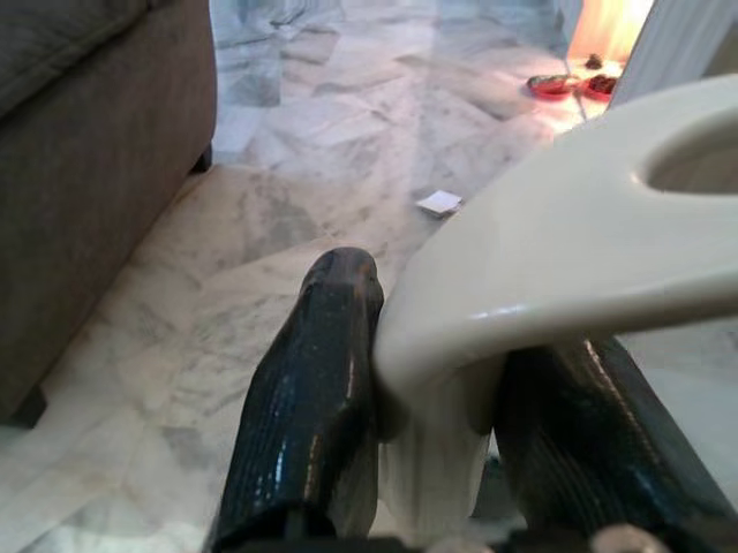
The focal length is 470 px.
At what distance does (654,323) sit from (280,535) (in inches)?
2.40

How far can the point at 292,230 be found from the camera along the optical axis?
3.706ft

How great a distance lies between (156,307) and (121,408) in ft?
0.706

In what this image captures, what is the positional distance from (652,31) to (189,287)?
1.276 m

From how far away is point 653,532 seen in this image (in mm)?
65

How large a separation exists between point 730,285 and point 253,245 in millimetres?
1075

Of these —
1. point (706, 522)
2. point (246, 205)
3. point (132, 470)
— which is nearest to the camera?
point (706, 522)

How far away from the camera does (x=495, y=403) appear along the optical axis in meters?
0.075

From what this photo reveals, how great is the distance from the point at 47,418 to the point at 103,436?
111mm

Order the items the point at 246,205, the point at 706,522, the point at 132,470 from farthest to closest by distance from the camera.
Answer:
1. the point at 246,205
2. the point at 132,470
3. the point at 706,522

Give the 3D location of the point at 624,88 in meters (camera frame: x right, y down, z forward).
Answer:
(0.717, -0.517, 1.300)

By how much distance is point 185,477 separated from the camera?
0.750 metres

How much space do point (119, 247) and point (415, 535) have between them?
91.8 centimetres

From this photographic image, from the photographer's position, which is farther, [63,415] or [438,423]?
[63,415]

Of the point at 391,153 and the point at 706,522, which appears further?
the point at 391,153

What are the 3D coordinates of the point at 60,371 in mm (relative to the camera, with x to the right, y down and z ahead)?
(-566, 181, 864)

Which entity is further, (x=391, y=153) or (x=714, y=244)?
(x=391, y=153)

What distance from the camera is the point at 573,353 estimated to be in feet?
0.221

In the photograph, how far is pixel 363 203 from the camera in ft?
3.982

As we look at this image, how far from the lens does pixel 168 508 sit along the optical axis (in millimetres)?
718

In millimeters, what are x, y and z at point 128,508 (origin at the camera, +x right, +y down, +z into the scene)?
(-366, 361, 719)

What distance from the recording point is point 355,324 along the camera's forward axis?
0.215 feet

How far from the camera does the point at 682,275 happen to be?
2.58 inches
